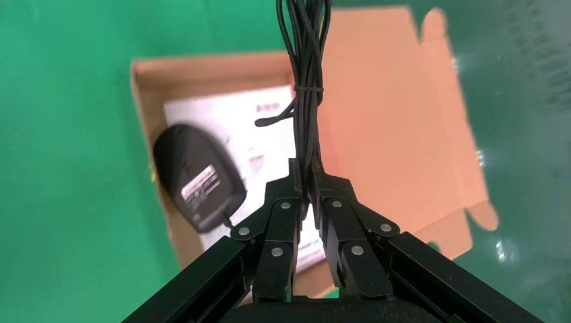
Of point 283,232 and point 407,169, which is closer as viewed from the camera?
point 283,232

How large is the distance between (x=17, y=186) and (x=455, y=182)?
47.6 cm

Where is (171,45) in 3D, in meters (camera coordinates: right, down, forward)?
(-0.116, -0.119, 0.291)

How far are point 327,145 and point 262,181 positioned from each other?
80 millimetres

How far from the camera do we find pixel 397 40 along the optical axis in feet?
1.258

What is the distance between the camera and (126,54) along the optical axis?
0.270 meters

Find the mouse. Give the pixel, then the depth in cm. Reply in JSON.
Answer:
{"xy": [198, 176], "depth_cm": 26.5}

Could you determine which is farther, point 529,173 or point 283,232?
point 529,173

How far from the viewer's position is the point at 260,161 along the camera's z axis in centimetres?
32.1

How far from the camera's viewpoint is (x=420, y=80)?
15.56 inches

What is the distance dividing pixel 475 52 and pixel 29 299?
0.666 m

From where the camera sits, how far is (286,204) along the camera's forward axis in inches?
4.63

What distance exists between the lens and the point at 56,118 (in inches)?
9.33

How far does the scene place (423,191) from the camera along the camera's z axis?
37.0 centimetres

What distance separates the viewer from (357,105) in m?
0.331

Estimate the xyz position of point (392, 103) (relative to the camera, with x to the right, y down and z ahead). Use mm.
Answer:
(128, -75, 359)

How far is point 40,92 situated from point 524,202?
722 millimetres

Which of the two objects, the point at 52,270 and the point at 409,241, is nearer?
the point at 409,241
